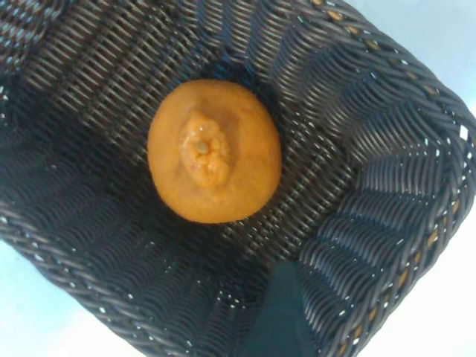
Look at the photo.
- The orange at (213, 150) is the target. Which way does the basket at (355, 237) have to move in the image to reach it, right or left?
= left
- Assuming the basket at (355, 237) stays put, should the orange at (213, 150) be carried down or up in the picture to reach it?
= down
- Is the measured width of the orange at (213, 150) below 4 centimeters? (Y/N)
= N
